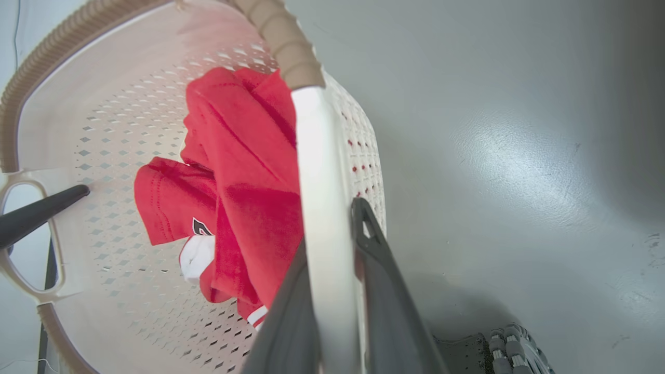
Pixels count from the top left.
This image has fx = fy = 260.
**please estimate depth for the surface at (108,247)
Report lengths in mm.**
233 mm.

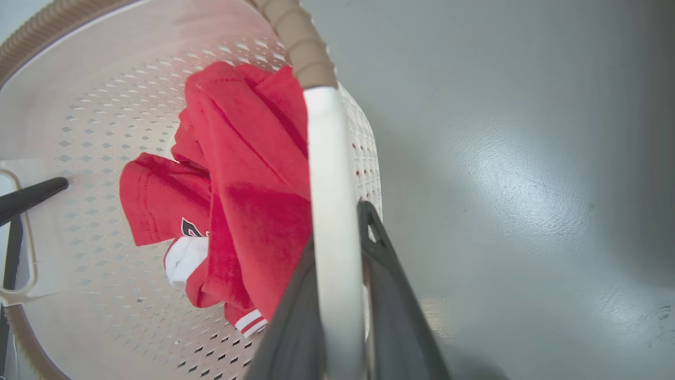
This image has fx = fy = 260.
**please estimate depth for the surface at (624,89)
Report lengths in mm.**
209 mm.

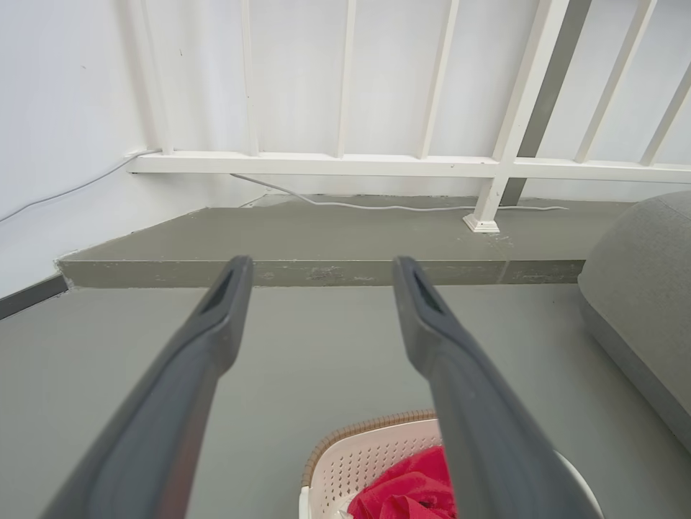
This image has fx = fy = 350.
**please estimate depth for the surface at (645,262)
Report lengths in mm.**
594 mm.

